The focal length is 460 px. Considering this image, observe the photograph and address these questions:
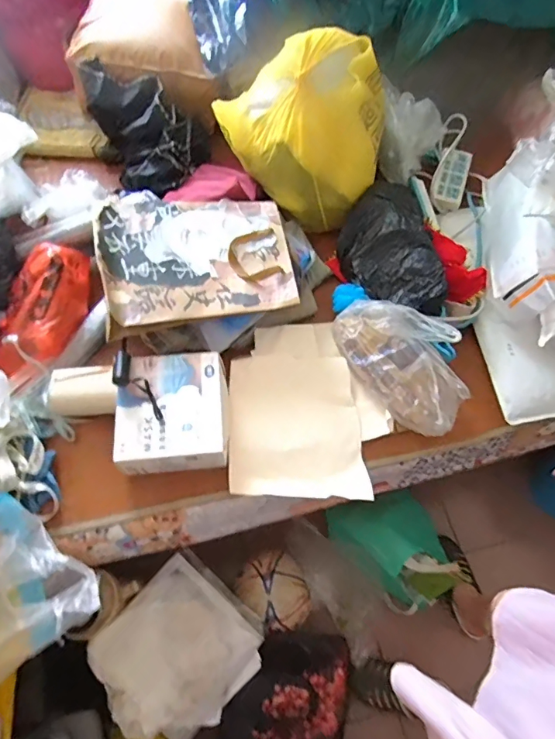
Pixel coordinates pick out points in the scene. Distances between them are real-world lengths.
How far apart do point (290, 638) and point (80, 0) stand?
1902mm

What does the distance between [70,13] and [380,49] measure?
37.35 inches

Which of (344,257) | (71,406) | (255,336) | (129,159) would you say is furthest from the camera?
(129,159)

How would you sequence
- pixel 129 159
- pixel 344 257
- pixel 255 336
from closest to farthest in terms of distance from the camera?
pixel 255 336, pixel 344 257, pixel 129 159

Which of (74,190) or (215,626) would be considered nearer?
(215,626)

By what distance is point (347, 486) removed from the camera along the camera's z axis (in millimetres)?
906

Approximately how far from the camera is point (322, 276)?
111.9 centimetres

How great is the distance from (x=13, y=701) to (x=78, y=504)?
0.375 m

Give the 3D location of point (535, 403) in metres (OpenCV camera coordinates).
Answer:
(0.543, 0.073, 0.975)

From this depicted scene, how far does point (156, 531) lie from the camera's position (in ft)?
2.958

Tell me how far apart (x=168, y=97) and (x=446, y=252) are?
2.866 feet

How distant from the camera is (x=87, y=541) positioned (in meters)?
0.861

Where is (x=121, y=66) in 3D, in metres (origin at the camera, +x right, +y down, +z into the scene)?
(-0.416, -0.809, 1.233)

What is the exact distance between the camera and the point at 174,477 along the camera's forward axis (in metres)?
0.954

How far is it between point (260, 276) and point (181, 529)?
1.772ft

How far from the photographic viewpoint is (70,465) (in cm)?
91.2

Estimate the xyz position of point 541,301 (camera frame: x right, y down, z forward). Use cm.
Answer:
(52.1, -13.4, 91.3)

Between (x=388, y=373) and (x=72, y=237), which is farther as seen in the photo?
(x=72, y=237)

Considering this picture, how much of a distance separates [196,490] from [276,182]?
2.448 feet

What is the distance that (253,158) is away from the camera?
3.705 feet

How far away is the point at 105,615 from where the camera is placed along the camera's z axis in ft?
3.288

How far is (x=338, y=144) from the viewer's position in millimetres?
1049

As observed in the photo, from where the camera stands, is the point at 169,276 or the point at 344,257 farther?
the point at 344,257
